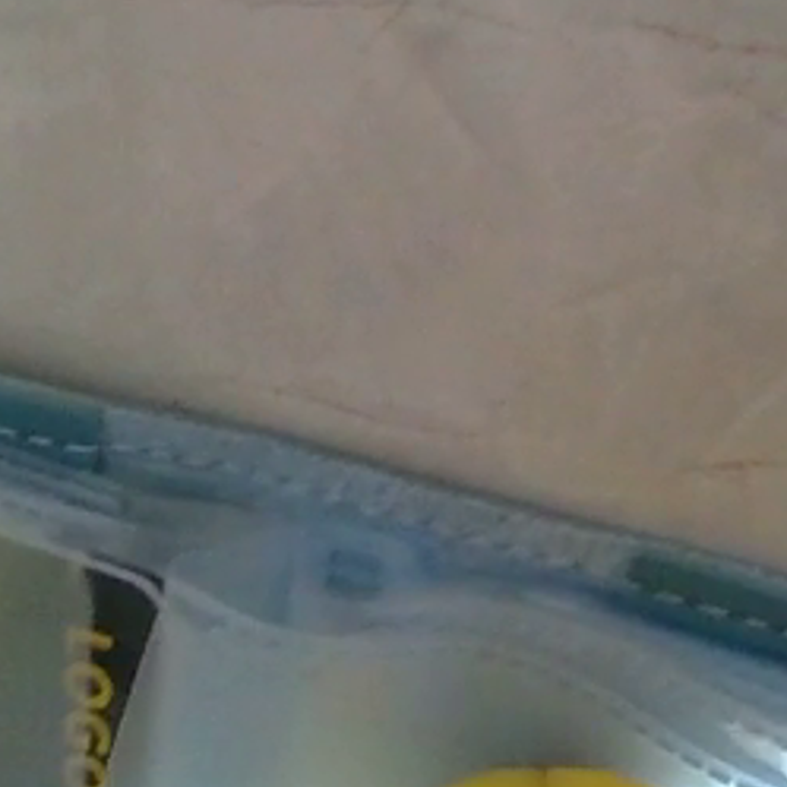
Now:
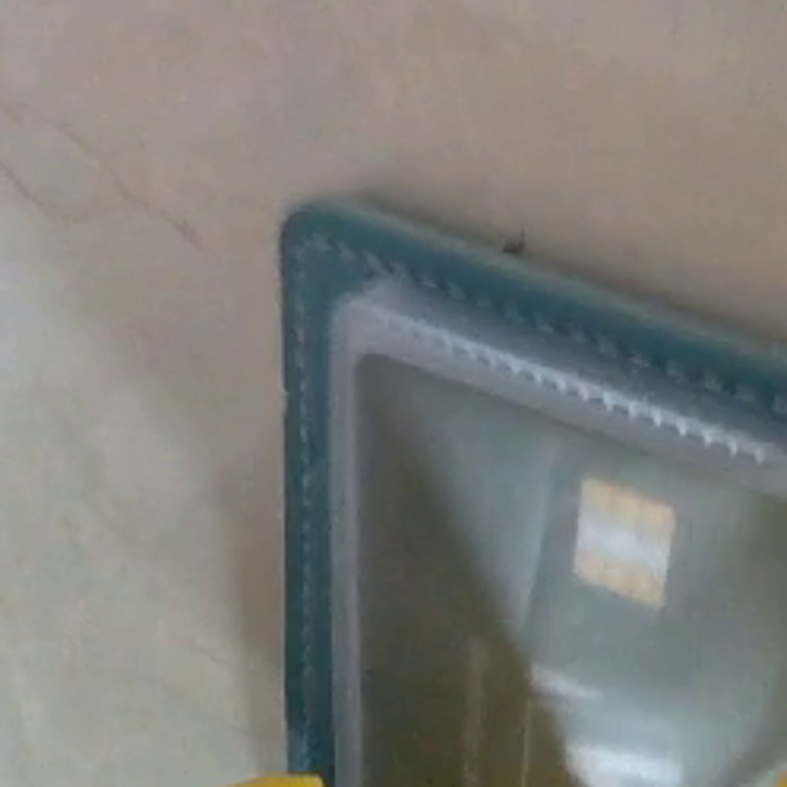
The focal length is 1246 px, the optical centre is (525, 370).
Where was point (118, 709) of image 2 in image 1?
out of view
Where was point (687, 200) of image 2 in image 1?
out of view
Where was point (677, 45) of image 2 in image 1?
out of view
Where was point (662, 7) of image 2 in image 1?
out of view
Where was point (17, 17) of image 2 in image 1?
out of view
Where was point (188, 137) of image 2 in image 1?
out of view
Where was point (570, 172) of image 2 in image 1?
out of view
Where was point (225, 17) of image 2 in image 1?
out of view
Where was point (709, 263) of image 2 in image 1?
out of view
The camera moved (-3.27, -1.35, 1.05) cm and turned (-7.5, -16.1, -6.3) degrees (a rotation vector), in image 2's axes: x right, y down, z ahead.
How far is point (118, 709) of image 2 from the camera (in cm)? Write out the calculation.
Match in image 1: out of view, so can't triangulate
Depth ~ 18.2 cm
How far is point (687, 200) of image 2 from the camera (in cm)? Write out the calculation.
Match in image 1: out of view, so can't triangulate
Depth ~ 10.0 cm
